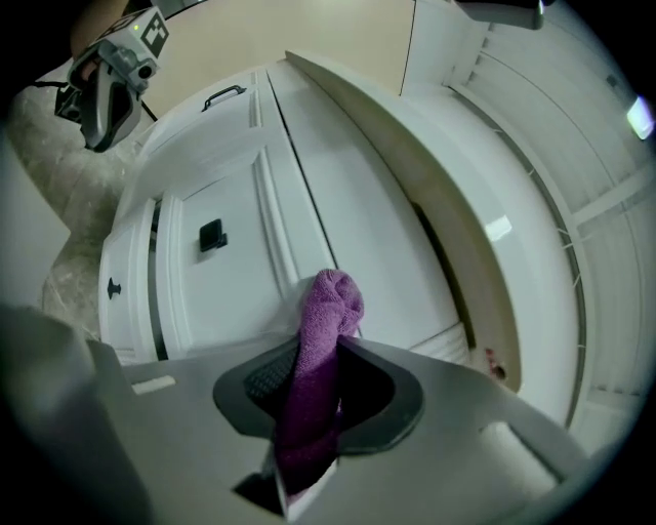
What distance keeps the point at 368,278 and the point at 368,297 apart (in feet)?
0.055

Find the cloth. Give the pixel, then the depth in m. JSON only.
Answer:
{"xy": [326, 329], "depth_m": 0.098}

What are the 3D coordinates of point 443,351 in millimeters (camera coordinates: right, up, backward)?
(108, -84, -112)

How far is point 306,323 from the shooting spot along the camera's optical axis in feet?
0.332

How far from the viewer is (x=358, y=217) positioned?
142mm

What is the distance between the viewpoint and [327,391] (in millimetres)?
74

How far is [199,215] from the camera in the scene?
6.11 inches

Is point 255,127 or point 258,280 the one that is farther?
point 255,127

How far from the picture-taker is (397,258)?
13.2cm

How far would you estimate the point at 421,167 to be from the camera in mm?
110

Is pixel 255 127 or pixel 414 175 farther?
pixel 255 127

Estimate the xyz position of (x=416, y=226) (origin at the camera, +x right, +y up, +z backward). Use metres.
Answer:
(0.087, 0.034, -0.138)

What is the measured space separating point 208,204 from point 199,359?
179 millimetres

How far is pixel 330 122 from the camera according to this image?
0.176 m

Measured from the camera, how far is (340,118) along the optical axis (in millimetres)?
179

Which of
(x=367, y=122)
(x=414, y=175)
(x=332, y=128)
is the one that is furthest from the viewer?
(x=332, y=128)

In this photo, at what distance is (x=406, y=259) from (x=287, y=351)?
0.120 m

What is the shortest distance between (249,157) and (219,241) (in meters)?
0.119
